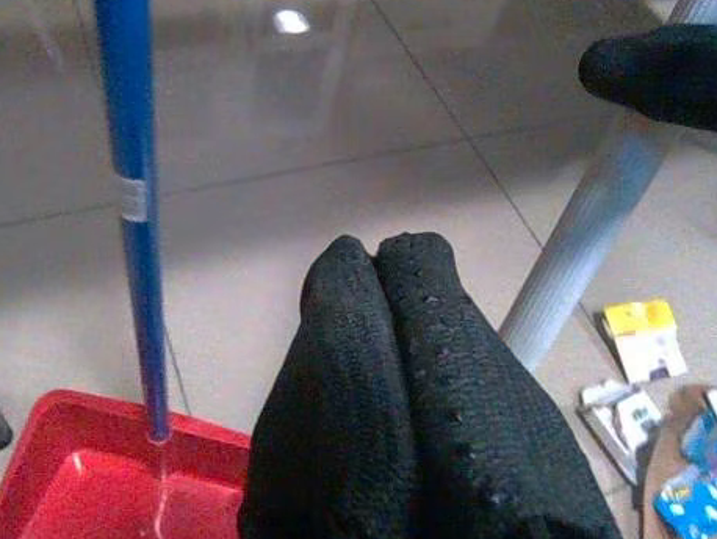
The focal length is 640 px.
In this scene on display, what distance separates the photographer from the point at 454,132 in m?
0.968

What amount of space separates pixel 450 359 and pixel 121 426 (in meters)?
0.553

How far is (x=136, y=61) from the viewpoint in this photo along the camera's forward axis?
0.230 metres

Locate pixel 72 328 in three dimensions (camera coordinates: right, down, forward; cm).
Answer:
(-31.4, 6.4, 68.6)

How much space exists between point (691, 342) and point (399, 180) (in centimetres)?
44.9

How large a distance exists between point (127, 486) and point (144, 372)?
0.728ft

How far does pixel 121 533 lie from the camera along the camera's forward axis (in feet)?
1.932

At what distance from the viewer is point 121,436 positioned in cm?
57.2

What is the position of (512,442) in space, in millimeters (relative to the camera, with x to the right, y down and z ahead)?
(14, 16, 60)

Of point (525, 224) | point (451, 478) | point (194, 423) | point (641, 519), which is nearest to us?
point (451, 478)

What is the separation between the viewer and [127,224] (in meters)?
0.315

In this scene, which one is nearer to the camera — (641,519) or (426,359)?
(426,359)

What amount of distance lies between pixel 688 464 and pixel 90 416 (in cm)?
65.3

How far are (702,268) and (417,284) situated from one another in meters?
1.000

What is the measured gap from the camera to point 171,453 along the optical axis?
23.68 inches

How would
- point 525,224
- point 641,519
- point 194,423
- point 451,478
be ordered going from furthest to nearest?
point 525,224 → point 641,519 → point 194,423 → point 451,478

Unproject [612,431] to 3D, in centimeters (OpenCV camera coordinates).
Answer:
(29.4, 18.6, 75.9)

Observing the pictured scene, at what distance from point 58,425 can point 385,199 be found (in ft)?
1.650

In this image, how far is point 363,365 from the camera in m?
0.062

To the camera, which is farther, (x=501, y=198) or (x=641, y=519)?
(x=501, y=198)

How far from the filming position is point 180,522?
0.606 metres

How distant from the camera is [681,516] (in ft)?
2.339
